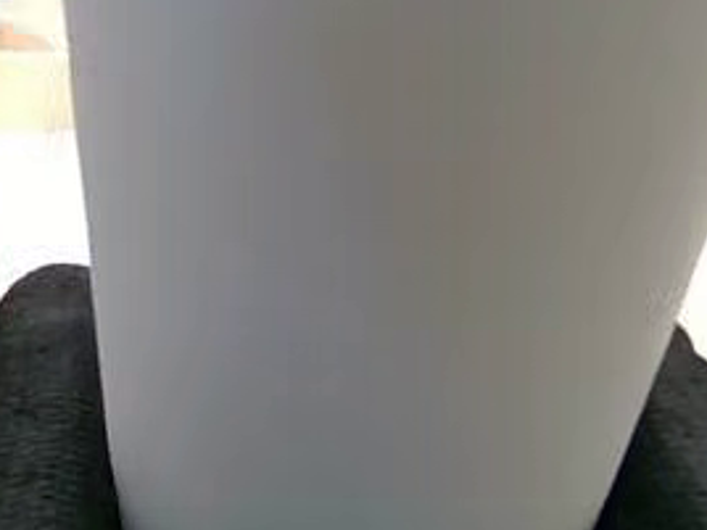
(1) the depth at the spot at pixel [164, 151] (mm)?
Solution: I'd estimate 52 millimeters.
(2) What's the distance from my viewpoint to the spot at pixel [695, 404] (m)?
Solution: Maybe 0.073 meters.
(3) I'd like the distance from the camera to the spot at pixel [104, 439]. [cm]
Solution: The depth is 6.7 centimeters.
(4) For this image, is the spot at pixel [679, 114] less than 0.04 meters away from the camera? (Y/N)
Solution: N
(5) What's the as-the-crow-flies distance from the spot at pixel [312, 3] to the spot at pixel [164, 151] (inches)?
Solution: Around 0.4 inches.
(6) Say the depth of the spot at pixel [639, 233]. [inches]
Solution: The spot at pixel [639, 233] sits about 2.3 inches away.
